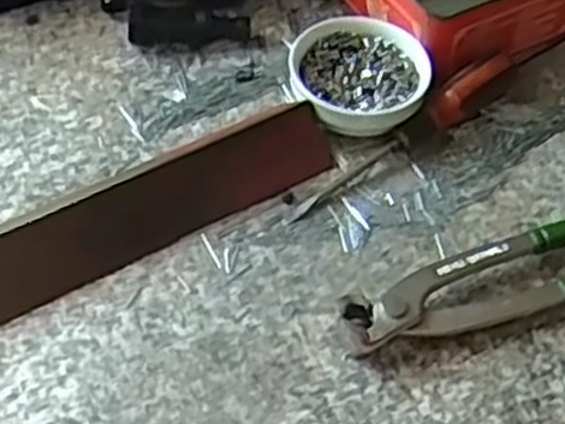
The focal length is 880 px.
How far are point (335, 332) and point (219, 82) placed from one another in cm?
16.5

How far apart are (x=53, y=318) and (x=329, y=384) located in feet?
0.403

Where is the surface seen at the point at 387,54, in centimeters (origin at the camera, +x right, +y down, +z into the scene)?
(5.7, -8.5, 47.1)

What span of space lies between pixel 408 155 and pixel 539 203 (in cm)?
7.1

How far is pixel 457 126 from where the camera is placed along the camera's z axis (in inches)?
18.17

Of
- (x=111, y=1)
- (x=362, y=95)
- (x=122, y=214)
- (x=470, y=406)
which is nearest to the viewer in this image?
(x=470, y=406)

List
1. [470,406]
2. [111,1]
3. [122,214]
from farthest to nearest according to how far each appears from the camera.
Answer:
[111,1], [122,214], [470,406]

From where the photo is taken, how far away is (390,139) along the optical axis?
0.451 m

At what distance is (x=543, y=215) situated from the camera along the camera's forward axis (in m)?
0.430

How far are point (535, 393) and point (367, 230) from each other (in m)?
0.109

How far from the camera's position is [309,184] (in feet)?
1.444

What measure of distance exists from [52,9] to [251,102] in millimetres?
138

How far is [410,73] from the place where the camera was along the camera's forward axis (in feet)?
1.507

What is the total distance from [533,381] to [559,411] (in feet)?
0.055

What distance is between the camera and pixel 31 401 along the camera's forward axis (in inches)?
14.30

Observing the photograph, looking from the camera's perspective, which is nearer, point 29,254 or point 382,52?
point 29,254

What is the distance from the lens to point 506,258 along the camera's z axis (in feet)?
1.311

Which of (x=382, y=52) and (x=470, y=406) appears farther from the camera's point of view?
(x=382, y=52)

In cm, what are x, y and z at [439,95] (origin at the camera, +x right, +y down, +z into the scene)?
(8.1, -6.0, 44.9)

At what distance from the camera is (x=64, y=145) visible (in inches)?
17.79

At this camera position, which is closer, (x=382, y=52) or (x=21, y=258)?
(x=21, y=258)

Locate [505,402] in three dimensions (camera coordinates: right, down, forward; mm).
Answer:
(94, 81, 367)

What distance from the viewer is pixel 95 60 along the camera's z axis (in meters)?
0.492
